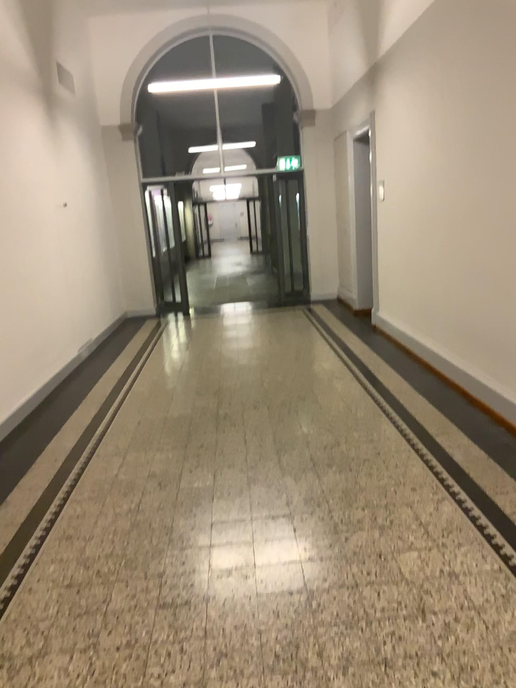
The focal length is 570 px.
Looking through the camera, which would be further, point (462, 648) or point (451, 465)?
point (451, 465)

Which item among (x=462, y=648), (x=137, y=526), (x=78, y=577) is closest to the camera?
(x=462, y=648)

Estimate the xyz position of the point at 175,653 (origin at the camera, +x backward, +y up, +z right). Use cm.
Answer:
(-199, -110, -28)

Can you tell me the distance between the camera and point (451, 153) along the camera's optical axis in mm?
4305

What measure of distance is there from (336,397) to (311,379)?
53 cm

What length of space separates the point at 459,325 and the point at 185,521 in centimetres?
270

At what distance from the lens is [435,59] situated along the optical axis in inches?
178

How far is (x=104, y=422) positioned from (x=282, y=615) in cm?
257

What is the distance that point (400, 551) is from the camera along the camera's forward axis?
8.15 ft

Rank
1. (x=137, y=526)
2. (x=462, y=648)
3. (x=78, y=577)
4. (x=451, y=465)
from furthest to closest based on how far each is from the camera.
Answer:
1. (x=451, y=465)
2. (x=137, y=526)
3. (x=78, y=577)
4. (x=462, y=648)

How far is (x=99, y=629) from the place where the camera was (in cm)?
214

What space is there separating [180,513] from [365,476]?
1032mm

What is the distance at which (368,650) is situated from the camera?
1.95m

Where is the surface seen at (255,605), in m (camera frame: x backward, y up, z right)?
(-2.21, -1.03, -0.01)

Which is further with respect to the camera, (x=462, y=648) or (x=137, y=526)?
(x=137, y=526)

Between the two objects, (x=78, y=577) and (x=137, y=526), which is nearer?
(x=78, y=577)

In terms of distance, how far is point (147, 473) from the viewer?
11.2 feet

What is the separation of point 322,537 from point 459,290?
8.28 feet

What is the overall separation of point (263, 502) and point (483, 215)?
2.49 metres

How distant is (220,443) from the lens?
12.4 ft

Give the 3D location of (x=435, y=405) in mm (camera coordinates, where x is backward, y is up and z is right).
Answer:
(-4117, -497, 1279)

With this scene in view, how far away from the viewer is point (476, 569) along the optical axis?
233 centimetres

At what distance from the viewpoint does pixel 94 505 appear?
308 cm
